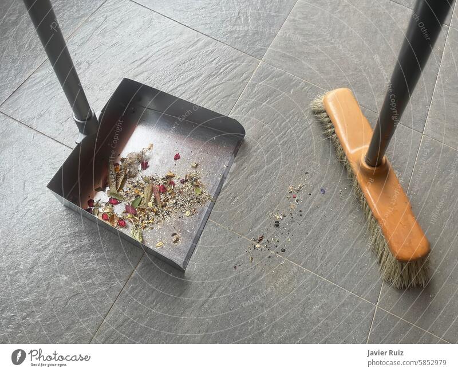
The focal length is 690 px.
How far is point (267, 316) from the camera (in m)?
0.96
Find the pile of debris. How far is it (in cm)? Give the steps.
Location: (146, 195)
Endpoints: (88, 200), (206, 191)
Span in the image = sqrt((206 - 88)^2 + (200 - 191)^2) = 118 px
True span: about 17.4 cm
Distance from the camera = focal length * true span / span in the image = 690 * 17.4 / 118 = 101.7 cm
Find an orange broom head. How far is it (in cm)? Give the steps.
Location: (376, 193)
Endpoints: (330, 91), (418, 284)
Span in the image = sqrt((418 - 330)^2 + (284 - 91)^2) = 212 px
True span: about 30.9 cm
Distance from the camera = focal length * true span / span in the image = 690 * 30.9 / 212 = 100.6 cm
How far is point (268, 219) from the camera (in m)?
1.02
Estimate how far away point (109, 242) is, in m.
1.00
